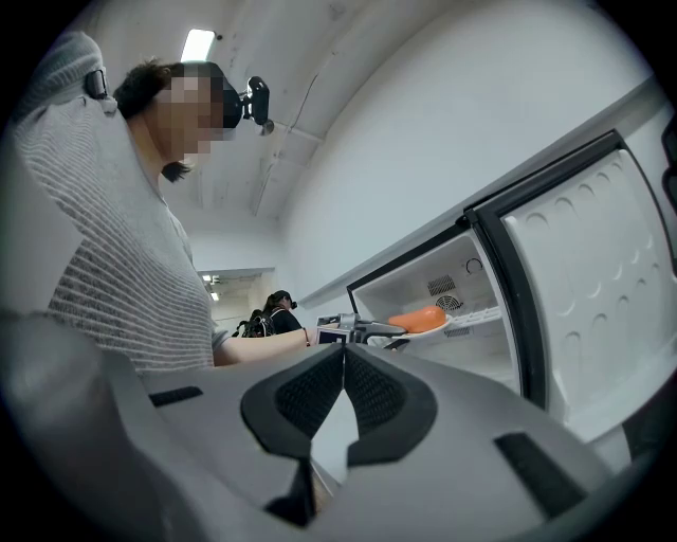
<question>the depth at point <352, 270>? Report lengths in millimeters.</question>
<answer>Approximately 1447 mm.</answer>
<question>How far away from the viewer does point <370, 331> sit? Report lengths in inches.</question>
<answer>Approximately 12.0 in.</answer>
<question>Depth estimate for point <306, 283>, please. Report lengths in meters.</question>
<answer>Approximately 2.118 m.</answer>
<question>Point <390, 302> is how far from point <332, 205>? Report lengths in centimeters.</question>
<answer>Approximately 128.6 cm.</answer>
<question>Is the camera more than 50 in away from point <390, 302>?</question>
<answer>No.</answer>
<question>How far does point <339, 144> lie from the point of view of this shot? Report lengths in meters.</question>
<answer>Approximately 1.434 m.</answer>
